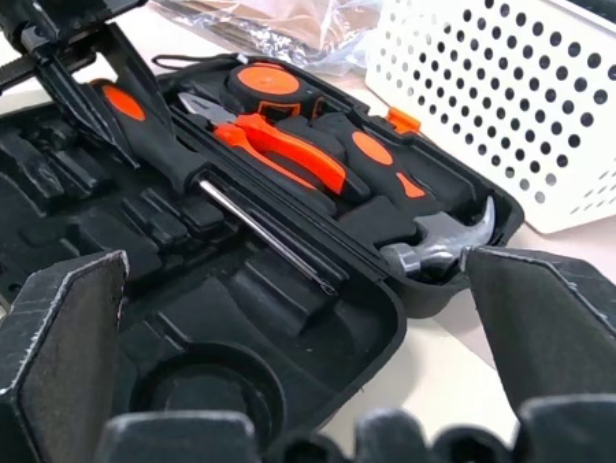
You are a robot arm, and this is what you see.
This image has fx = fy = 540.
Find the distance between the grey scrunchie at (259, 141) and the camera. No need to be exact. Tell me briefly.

There isn't a grey scrunchie in this view.

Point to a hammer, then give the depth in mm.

(444, 243), 296 millimetres

